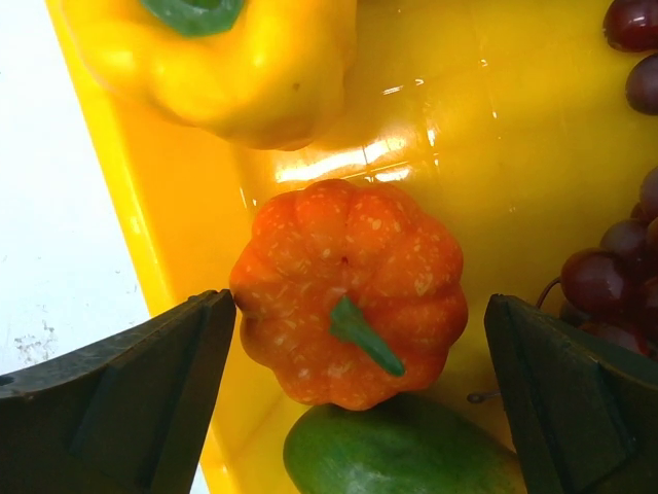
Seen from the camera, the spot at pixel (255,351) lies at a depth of 148mm.
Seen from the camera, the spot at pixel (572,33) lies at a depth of 154mm.
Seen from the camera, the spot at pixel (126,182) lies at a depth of 140mm.
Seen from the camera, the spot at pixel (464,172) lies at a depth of 172mm.
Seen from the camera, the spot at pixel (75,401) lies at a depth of 74mm.
